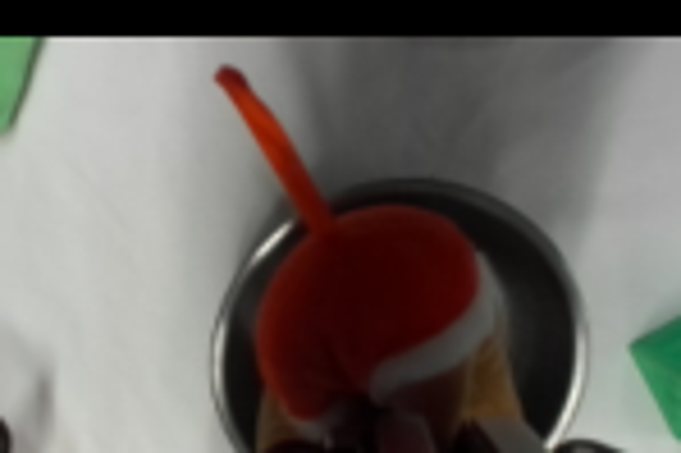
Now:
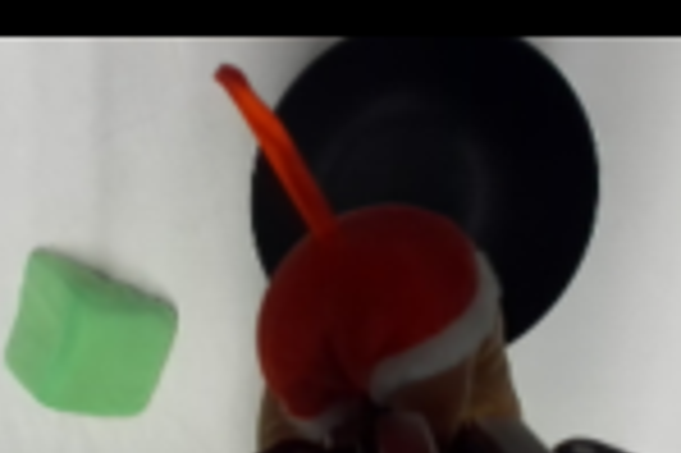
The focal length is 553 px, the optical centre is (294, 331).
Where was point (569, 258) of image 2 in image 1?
out of view
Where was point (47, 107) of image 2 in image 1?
out of view
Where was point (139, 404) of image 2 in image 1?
out of view
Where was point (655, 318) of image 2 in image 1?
out of view
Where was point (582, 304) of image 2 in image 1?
out of view
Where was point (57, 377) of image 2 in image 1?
out of view
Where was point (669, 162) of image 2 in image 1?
out of view
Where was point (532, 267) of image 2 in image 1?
out of view
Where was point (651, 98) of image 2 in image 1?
out of view
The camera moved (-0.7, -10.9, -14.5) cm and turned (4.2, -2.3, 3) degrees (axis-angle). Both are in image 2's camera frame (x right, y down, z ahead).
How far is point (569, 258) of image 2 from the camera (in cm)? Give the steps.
Same point in image 1: out of view, so can't triangulate
Depth ~ 29.6 cm
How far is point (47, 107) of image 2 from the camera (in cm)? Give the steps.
Same point in image 1: out of view, so can't triangulate
Depth ~ 33.6 cm
